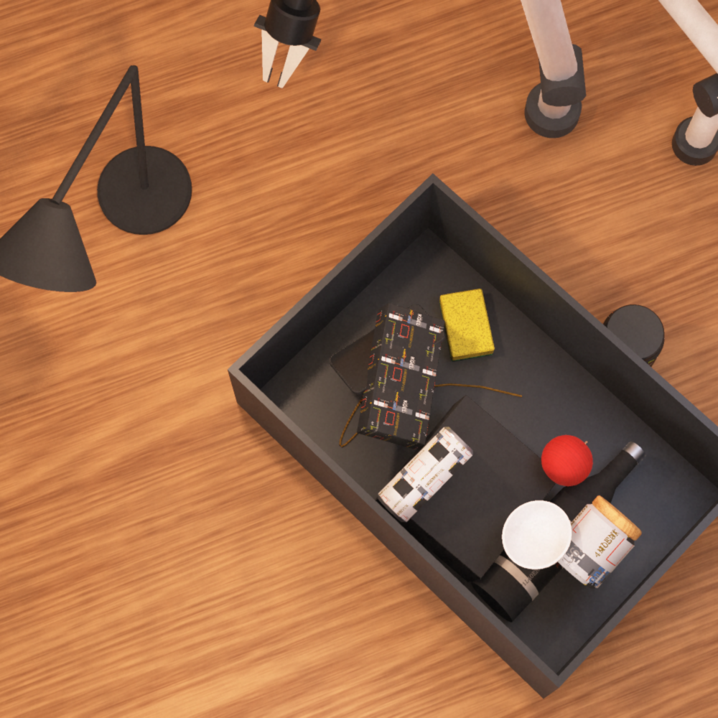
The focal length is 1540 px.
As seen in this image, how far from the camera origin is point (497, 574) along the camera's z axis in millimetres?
2085

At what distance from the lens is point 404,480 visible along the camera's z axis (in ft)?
6.670

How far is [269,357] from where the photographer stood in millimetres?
2150

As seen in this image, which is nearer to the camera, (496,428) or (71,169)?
(71,169)

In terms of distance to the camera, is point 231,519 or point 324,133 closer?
point 231,519

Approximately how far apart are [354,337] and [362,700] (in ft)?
1.708

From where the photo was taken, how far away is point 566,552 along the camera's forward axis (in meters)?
2.027

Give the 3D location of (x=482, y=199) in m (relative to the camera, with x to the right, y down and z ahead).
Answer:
(0.187, -0.241, 2.325)

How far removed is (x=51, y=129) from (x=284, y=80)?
1.293 feet

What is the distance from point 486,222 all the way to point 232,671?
2.331 feet

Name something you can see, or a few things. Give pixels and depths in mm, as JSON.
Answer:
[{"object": "box", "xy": [401, 377], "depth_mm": 2106}]

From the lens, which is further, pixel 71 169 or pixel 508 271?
pixel 508 271

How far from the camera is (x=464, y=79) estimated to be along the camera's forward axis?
238.4 cm

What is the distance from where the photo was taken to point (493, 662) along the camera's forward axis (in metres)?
2.124

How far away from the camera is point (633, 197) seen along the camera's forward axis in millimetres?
2327

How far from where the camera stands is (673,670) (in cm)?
212.1

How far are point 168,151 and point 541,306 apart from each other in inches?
24.18

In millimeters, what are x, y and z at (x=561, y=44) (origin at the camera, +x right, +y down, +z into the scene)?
(278, -431, 2116)
